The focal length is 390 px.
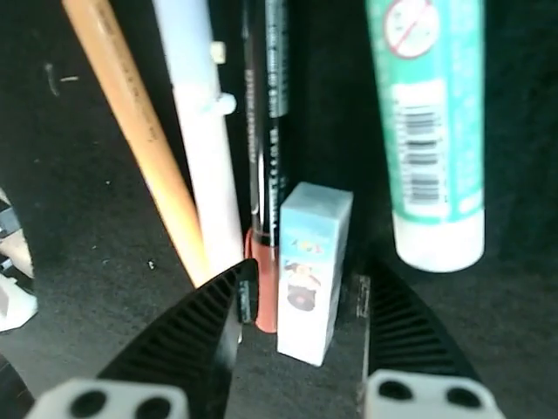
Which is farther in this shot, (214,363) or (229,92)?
(229,92)

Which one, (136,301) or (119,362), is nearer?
(119,362)

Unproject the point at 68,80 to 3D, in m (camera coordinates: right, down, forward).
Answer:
(-0.075, -0.044, 0.135)

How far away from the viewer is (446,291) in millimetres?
122

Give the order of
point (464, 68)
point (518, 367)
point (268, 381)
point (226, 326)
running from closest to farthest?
point (464, 68) → point (226, 326) → point (518, 367) → point (268, 381)

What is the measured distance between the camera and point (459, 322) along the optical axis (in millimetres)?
125

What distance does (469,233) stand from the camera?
3.76 inches

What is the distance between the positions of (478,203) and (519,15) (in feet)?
0.136

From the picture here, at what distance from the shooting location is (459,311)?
0.405 ft

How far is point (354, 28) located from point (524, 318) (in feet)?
0.310

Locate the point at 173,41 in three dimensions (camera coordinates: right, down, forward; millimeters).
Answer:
(-30, -43, 102)

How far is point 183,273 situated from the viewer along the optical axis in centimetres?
16.6

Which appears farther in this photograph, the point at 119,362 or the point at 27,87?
the point at 27,87

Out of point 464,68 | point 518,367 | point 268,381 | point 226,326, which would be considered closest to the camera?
point 464,68

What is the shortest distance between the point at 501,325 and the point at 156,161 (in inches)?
4.70

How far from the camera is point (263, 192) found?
11.6 centimetres

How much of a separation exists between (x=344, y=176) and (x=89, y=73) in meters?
0.091

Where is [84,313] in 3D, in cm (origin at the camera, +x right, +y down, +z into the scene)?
(-11.3, 5.7, 21.7)

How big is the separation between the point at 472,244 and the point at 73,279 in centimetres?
18.9

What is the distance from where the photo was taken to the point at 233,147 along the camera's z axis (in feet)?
0.411

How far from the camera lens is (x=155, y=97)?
13.0 centimetres

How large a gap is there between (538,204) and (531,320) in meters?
0.038

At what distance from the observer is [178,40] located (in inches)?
4.00
